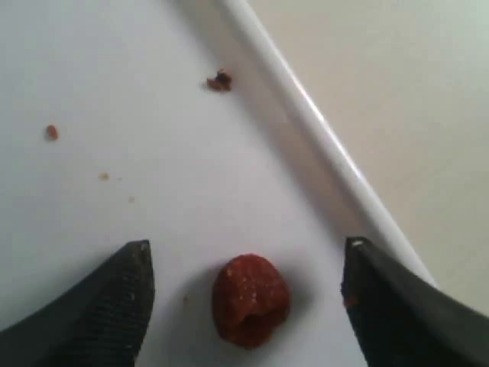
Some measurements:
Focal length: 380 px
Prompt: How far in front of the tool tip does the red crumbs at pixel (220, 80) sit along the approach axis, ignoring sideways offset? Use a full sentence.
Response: Counting only the direction the gripper points, the red crumbs at pixel (220, 80) are ahead of the jaw tips by 3.1 centimetres.

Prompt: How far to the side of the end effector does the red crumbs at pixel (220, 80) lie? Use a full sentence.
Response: The horizontal offset in the image from the tool tip to the red crumbs at pixel (220, 80) is 0.9 centimetres to the left.

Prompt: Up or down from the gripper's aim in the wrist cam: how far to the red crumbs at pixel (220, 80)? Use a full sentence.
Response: In the wrist view, the vertical jog that puts the tool tip in line with the red crumbs at pixel (220, 80) is 5.4 centimetres up.

